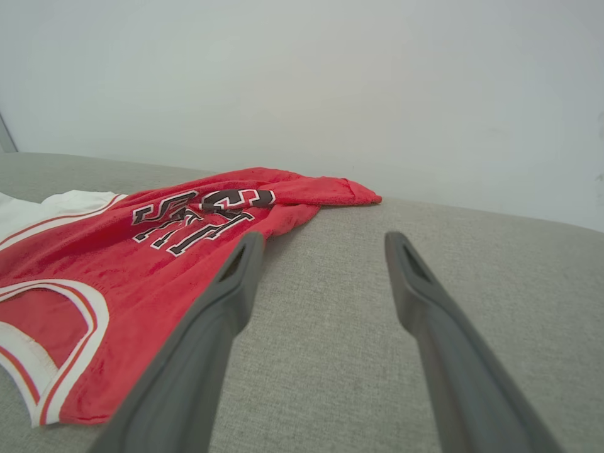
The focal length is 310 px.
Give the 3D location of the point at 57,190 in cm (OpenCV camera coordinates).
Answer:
(-31.5, -4.6, 40.4)

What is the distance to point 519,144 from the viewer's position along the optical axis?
1.605ft

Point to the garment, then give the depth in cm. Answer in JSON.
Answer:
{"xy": [126, 251], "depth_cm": 28.8}

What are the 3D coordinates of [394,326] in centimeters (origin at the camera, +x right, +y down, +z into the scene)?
(6.8, 7.4, 22.4)

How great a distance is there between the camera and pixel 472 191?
0.55m

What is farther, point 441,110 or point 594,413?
point 441,110

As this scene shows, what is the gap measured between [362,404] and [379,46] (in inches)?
19.91

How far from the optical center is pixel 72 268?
0.27 metres

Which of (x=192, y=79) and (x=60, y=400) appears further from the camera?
(x=192, y=79)

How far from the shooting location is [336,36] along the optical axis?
49.2cm

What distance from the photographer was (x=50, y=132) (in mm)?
790

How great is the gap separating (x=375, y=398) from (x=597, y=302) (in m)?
0.23

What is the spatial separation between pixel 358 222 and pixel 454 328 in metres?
0.28

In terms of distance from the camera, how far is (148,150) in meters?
0.72

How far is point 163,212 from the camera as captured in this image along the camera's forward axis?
31.9 cm

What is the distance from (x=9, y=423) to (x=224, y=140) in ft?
1.83

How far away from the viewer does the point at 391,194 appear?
601 millimetres

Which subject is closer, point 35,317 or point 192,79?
point 35,317
